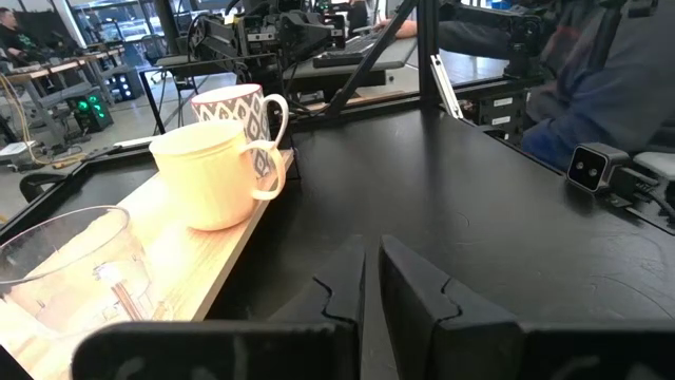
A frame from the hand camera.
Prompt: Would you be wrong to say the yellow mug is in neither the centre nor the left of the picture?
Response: yes

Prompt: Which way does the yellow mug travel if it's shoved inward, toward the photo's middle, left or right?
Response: right

